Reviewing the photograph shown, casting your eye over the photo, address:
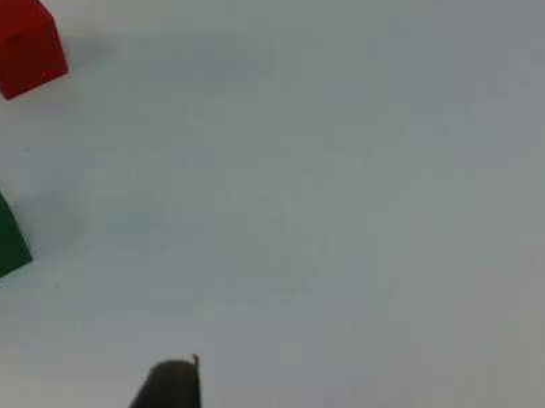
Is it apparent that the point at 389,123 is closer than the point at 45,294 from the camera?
No

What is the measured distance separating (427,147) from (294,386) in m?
0.188

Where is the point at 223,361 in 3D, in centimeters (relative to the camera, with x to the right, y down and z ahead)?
(-2.6, 8.3, 43.7)

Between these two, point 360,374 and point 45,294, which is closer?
point 360,374

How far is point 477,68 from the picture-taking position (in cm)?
57.7

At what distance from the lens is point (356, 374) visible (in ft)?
1.414

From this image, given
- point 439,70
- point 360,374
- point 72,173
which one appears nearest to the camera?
point 360,374

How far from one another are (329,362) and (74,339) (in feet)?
0.453

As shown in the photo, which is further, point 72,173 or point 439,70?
point 439,70

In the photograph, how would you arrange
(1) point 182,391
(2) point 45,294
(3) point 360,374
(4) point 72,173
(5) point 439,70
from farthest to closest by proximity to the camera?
(5) point 439,70 → (4) point 72,173 → (2) point 45,294 → (3) point 360,374 → (1) point 182,391

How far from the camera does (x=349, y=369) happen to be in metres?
0.433

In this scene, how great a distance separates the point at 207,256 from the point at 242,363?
2.88 inches

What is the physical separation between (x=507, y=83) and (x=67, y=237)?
308mm

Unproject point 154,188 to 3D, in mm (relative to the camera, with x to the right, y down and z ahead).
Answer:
(-74, -10, 515)

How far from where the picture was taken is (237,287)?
1.530 feet

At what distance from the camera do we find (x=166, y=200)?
0.508 meters

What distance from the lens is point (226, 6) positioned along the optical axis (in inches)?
24.78

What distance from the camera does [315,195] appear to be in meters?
0.509

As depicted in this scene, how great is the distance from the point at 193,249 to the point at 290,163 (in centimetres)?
8.8

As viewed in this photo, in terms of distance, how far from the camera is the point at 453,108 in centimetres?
55.4

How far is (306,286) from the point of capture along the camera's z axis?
46.6cm

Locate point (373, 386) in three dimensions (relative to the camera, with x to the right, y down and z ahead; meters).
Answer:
(0.051, 0.093, 0.427)

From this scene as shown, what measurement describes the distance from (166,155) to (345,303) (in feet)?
0.516
